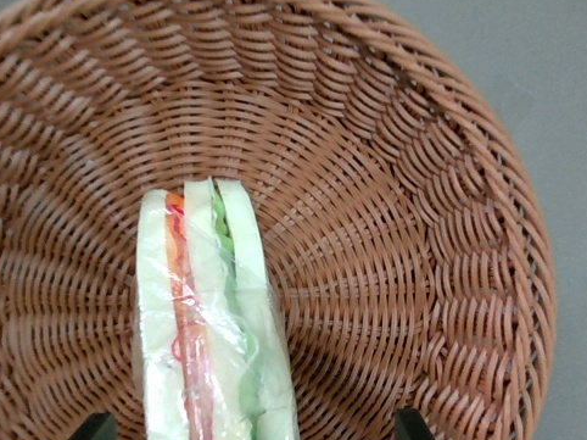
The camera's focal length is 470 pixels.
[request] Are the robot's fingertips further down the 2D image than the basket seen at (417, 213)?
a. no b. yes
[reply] b
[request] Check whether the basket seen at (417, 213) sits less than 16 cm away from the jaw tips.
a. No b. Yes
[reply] b
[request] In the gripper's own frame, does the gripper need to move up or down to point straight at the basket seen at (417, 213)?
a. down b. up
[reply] b
